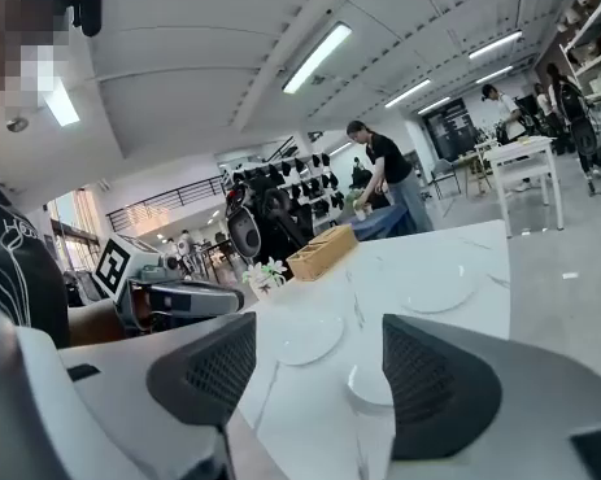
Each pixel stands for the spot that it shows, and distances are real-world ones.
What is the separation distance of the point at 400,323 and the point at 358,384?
23.1 cm

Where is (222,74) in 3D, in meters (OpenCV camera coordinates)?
(-1.001, -1.989, 1.847)

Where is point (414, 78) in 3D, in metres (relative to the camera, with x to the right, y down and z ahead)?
(2.752, -3.923, 3.379)

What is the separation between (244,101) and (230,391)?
342.3 cm

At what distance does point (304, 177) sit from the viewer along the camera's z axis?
3505 millimetres

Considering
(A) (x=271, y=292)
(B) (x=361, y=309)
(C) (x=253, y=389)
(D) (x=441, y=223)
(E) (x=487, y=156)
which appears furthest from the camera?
(D) (x=441, y=223)

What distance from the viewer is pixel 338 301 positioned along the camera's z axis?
48.4 centimetres

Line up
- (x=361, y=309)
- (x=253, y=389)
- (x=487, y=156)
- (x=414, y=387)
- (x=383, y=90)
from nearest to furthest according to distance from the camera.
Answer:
(x=414, y=387)
(x=253, y=389)
(x=361, y=309)
(x=487, y=156)
(x=383, y=90)

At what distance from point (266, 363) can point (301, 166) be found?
11.184ft

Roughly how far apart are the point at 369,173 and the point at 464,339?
298.6cm

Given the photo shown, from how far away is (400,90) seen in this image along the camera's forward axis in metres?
3.843

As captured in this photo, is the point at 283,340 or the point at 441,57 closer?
the point at 283,340

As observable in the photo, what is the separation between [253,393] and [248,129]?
392.0 cm

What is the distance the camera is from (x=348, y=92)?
3385 mm

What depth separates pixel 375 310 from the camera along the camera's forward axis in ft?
1.249

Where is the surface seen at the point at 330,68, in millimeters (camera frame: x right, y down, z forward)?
(435, -2747, 2434)

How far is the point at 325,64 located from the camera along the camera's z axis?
229.4 cm

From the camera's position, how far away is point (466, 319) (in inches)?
9.32

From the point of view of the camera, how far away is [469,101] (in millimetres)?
3535

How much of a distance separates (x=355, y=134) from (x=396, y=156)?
45.4cm

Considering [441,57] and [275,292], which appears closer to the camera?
[275,292]

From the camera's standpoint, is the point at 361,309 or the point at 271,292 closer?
the point at 361,309

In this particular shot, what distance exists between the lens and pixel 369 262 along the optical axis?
0.618 m
